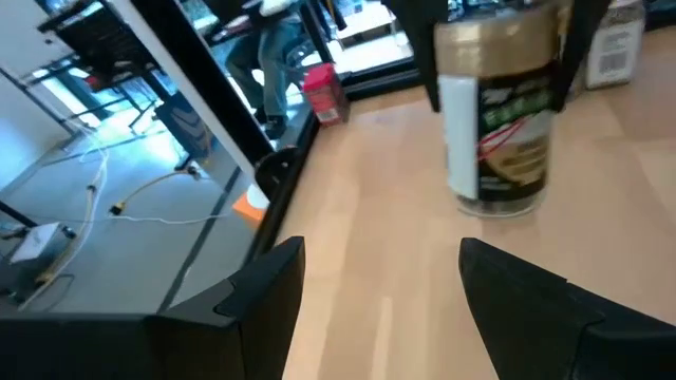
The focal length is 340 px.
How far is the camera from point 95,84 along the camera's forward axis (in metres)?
2.108

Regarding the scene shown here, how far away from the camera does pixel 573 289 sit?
69mm

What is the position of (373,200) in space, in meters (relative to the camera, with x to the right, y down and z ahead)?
(0.038, 0.008, 0.410)

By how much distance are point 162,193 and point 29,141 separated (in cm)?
247.1

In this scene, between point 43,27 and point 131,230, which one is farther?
point 131,230

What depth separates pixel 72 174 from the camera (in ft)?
11.553

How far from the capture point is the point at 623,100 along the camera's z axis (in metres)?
0.368

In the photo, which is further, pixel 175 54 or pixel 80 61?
pixel 80 61

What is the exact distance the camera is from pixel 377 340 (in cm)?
29.3

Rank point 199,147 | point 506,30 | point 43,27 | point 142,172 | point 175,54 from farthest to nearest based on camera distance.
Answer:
point 142,172
point 199,147
point 43,27
point 175,54
point 506,30

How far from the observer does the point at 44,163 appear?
13.228 ft

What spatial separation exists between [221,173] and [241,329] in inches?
99.98

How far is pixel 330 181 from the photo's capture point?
1.536ft

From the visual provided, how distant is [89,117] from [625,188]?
4.830 meters

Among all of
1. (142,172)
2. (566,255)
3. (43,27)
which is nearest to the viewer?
(566,255)

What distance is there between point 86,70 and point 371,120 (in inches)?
89.69

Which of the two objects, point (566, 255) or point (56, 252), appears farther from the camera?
point (56, 252)

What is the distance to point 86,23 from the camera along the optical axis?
72.49 inches

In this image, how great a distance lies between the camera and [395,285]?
32.2 cm

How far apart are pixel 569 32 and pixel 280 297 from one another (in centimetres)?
17.1

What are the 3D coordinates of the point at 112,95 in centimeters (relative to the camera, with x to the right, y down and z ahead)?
(-249.9, -107.3, 370.1)

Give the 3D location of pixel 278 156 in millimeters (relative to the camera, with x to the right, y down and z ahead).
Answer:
(-92, -54, 500)

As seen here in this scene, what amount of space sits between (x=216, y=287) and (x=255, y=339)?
0.045 feet
